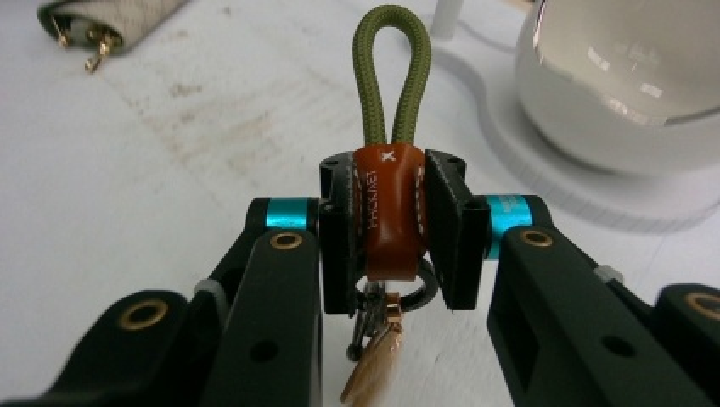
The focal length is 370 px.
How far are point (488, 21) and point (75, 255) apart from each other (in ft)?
1.22

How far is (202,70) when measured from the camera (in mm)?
270

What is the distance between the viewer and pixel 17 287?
0.535ft

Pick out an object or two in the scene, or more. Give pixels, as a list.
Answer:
- olive cord-loop keychain (389, 128)

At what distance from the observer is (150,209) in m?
0.19

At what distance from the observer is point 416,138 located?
24.5 cm

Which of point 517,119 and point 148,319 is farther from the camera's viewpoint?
point 517,119

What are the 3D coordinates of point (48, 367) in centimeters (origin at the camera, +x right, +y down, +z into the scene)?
(-12.3, 6.5, 14.5)

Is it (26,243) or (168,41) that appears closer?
(26,243)

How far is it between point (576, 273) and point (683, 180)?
0.24 meters

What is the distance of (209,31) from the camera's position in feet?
0.99

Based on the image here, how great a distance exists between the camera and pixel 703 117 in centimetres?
15.9

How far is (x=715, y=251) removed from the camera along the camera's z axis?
0.703ft

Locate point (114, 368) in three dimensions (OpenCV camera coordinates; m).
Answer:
(-0.032, 0.022, 0.048)

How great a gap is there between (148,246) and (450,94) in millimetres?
223

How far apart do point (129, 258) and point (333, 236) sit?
5.48 inches

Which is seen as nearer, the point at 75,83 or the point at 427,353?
the point at 427,353

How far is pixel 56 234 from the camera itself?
0.591ft
